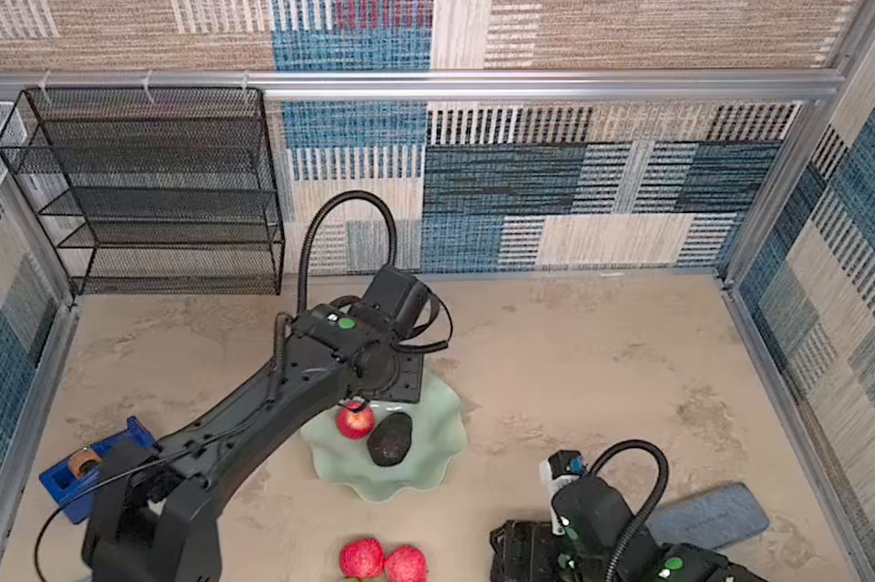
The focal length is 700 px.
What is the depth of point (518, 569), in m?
0.79
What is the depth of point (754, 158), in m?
1.10
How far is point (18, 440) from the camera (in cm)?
109.4
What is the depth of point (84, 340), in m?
1.16
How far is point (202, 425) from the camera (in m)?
0.54
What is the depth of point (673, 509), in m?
0.93
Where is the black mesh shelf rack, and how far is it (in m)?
(142, 189), 1.131 m
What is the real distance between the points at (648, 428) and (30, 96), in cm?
99.0
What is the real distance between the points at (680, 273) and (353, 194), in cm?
77.3
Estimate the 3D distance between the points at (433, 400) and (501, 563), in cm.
28.8
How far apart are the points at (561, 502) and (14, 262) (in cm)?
92.3
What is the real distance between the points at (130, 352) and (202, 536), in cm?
71.0
